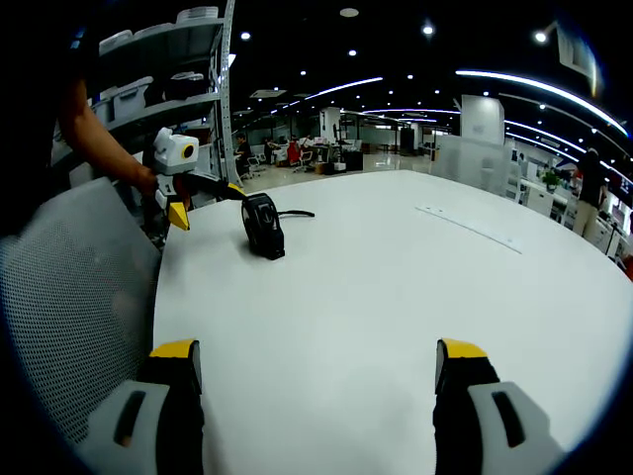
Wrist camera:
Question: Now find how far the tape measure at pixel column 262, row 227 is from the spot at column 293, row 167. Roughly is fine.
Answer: 211 inches

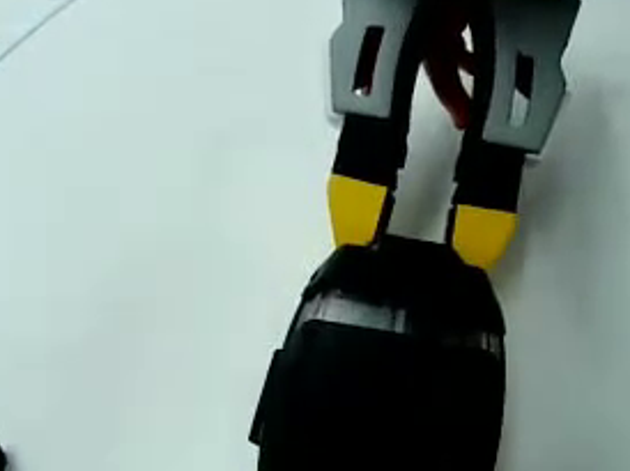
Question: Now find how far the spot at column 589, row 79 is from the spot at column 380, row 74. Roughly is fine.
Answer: 8 inches

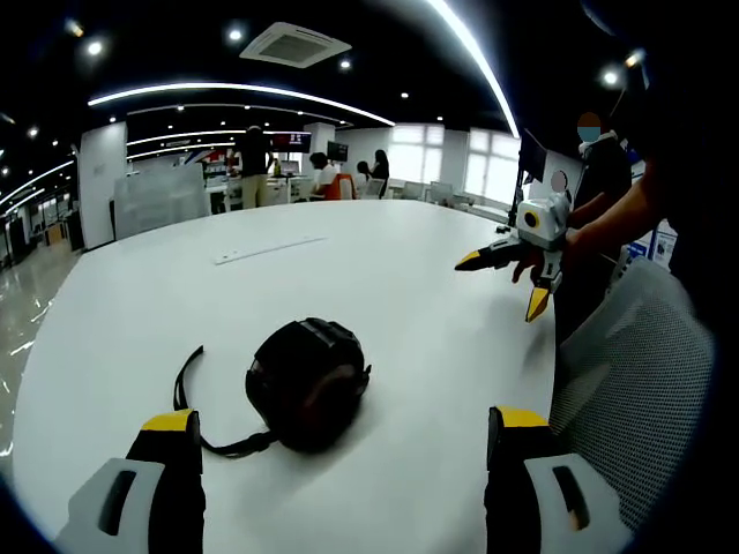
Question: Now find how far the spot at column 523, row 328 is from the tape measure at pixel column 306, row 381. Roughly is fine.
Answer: 13 inches

